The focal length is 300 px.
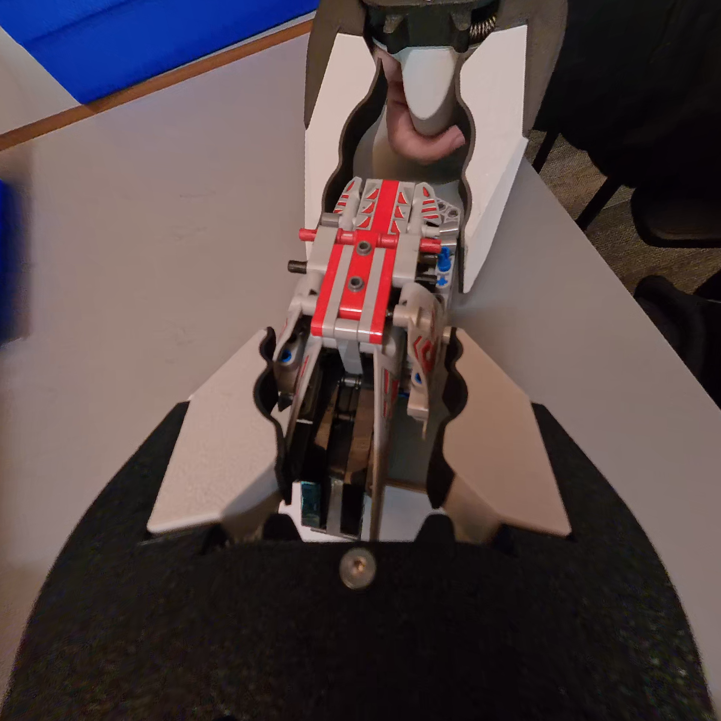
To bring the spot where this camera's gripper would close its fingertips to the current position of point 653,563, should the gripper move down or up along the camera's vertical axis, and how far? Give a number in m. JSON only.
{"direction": "down", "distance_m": 0.051}

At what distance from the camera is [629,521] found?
6.1 cm

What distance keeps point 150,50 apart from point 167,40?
0.75 inches

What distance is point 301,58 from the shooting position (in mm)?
292

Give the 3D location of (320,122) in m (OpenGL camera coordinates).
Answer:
(-0.019, 0.113, -0.144)

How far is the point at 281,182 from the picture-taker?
24.8cm

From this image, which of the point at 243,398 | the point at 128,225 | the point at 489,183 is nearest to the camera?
the point at 243,398

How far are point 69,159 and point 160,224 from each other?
0.141m

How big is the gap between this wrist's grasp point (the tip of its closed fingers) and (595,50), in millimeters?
231

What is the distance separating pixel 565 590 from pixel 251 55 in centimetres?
45.2

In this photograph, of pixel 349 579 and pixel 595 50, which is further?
pixel 595 50

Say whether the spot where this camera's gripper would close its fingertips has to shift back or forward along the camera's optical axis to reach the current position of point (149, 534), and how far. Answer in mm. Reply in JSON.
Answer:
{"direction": "back", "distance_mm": 94}

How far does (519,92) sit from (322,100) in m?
0.086

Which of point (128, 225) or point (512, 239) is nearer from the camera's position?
point (512, 239)

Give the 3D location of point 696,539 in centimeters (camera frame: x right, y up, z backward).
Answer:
(16.3, -8.7, -14.7)

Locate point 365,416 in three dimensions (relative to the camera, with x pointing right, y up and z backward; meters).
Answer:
(0.002, -0.022, -0.118)

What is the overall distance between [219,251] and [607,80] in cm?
29.0

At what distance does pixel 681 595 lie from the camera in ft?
0.463

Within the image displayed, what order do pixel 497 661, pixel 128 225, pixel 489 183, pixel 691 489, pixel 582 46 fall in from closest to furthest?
1. pixel 497 661
2. pixel 489 183
3. pixel 691 489
4. pixel 582 46
5. pixel 128 225

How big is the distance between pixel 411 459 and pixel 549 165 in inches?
55.26

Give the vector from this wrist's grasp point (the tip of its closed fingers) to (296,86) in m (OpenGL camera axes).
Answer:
(-0.059, 0.240, -0.128)

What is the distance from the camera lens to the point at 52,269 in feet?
0.811

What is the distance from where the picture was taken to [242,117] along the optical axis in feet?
0.908

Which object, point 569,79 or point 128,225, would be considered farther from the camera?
point 128,225

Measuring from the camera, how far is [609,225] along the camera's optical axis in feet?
3.366

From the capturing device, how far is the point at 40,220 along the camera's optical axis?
266mm

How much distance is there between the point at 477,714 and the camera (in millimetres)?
37
